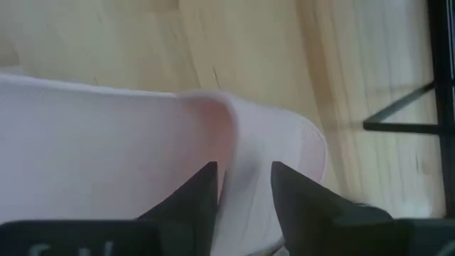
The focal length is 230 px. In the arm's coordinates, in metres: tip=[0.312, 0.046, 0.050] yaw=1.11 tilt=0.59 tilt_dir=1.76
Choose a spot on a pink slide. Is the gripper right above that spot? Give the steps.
Pink slide: at (104, 146)
Where the gripper would land: (204, 155)
Gap right in the picture ≈ -0.060 m
Gap up in the picture ≈ 0.008 m
Picture right, in the arm's axes = (cos(yaw), sin(yaw)) = (cos(1.11), sin(1.11)) = (0.445, 0.896)
Picture up, in the arm's axes = (-sin(yaw), cos(yaw)) = (-0.896, 0.445)
Move = gap right × picture right + gap up × picture up = -0.060 × (0.445, 0.896) + 0.008 × (-0.896, 0.445) = (-0.034, -0.050) m
Goal = tip + move = (0.312, 0.046) + (-0.034, -0.050) = (0.278, -0.004) m
Distance to move = √((-0.034)² + (-0.050)²) = 0.060 m
Lined up (within 0.02 m)? 0.060 ≥ 0.02, so no
